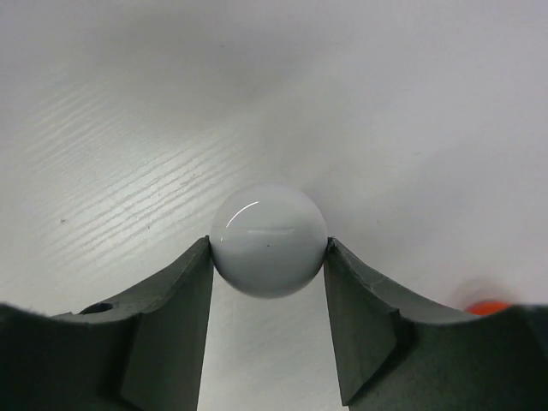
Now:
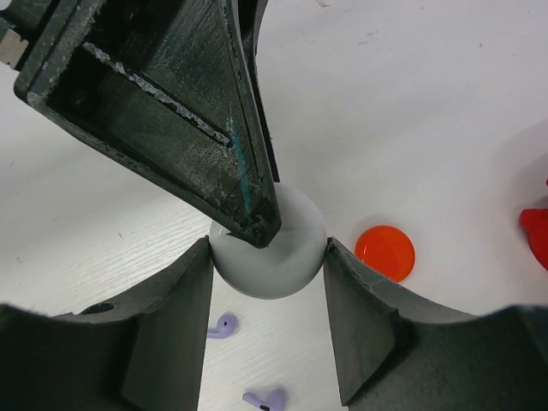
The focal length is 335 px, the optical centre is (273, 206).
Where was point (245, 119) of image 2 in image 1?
moved
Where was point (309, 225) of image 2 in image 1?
moved
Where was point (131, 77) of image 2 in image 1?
moved
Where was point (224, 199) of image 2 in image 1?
moved
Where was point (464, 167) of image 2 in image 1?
out of view
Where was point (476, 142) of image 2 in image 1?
out of view
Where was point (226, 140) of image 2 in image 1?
moved
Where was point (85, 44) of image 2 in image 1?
moved
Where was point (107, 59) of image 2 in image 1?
moved
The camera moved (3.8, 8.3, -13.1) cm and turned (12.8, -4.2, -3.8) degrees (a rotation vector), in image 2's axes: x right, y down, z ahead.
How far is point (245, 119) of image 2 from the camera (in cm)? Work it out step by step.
Same point in image 1: it moved, so can't triangulate
Estimated depth ≈ 10.3 cm
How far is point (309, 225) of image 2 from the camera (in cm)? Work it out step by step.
Same point in image 1: it moved, so can't triangulate
Estimated depth ≈ 13.3 cm
